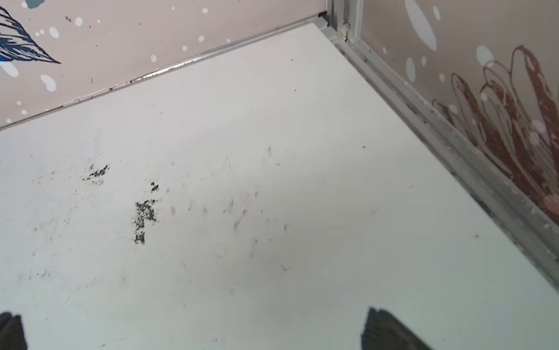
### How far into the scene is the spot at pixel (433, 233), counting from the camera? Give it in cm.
32.6

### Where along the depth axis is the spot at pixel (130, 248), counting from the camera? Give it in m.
0.324

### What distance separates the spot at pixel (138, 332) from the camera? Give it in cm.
28.3

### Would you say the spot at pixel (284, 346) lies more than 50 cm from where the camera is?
no

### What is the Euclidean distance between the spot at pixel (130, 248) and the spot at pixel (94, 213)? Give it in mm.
64

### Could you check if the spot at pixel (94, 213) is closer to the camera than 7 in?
no

